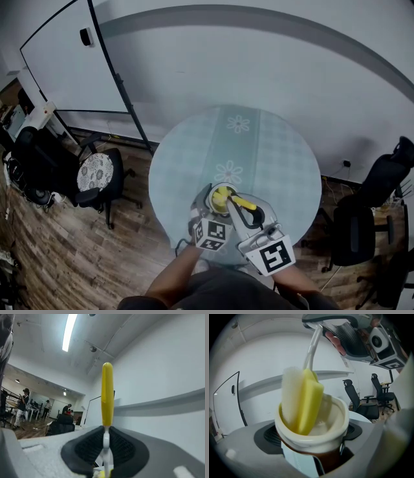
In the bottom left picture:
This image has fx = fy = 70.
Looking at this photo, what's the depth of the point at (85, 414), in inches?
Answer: 114.6 inches
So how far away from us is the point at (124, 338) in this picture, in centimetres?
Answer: 147.1 centimetres
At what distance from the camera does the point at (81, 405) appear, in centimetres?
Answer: 334.3 centimetres
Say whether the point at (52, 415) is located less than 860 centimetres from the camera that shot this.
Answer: yes
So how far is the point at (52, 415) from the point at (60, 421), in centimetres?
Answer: 325.5 centimetres
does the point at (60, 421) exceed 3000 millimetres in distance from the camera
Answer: no
